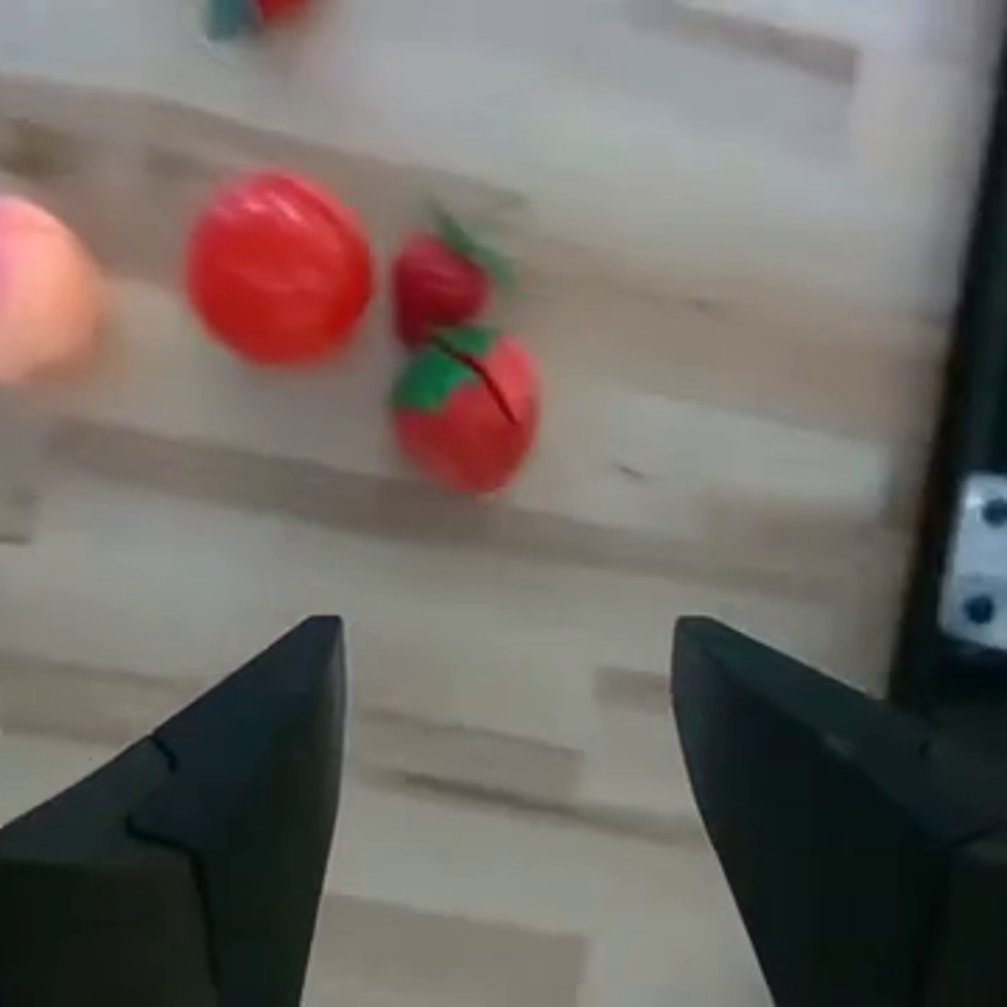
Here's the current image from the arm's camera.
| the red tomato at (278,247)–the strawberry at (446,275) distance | 4.8 cm |
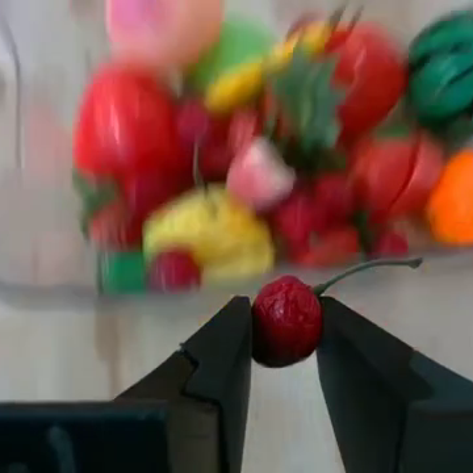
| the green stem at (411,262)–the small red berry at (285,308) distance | 14.5 cm |
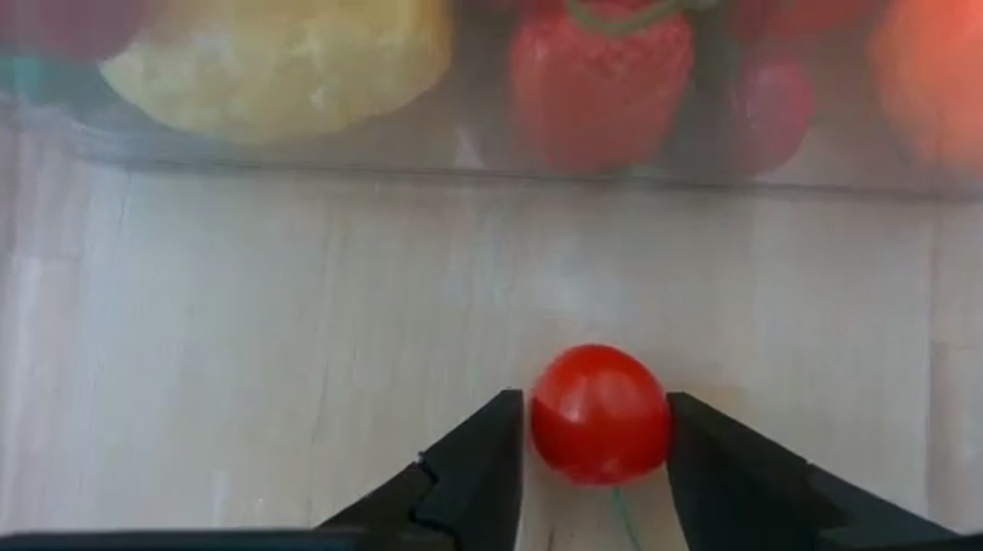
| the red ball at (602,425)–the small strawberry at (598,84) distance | 5.4 cm |
